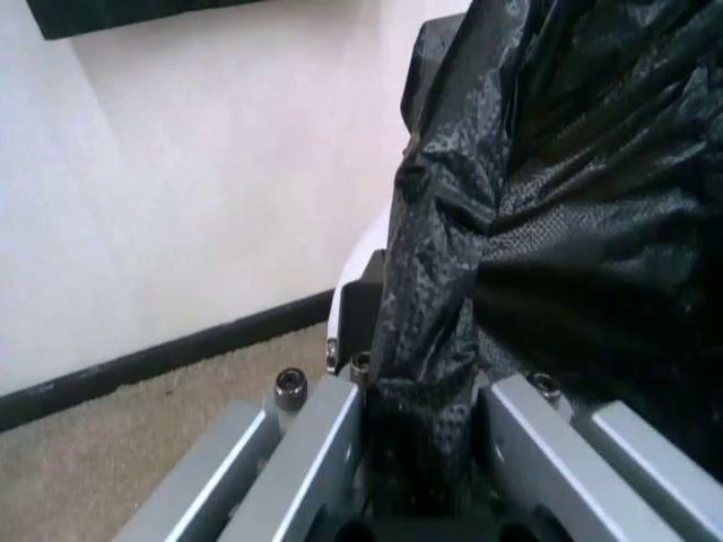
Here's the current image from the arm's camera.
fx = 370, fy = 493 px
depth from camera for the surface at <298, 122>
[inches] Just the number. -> 18
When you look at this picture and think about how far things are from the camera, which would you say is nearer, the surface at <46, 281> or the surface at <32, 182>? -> surface at <32, 182>
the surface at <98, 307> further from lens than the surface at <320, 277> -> nope
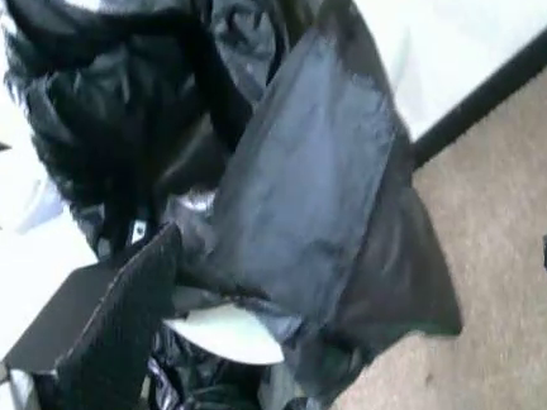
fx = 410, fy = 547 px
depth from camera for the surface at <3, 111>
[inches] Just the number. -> 29
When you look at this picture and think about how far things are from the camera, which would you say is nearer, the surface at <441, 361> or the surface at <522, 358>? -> surface at <522, 358>
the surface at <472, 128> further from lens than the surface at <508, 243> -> yep
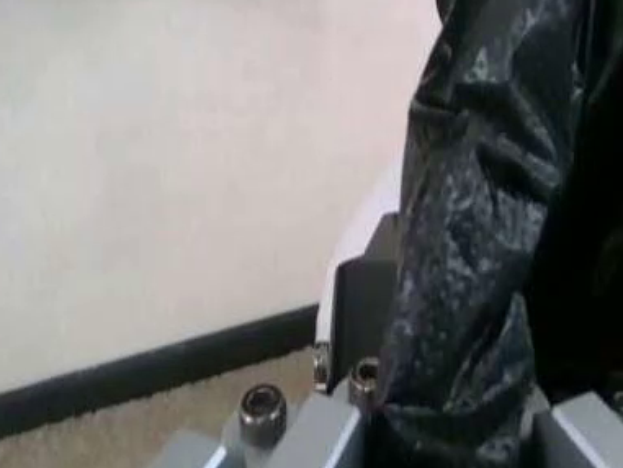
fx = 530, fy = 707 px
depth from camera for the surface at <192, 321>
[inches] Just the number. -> 24
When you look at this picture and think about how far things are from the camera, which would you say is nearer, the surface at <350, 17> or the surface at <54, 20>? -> surface at <54, 20>
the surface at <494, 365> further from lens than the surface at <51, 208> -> nope
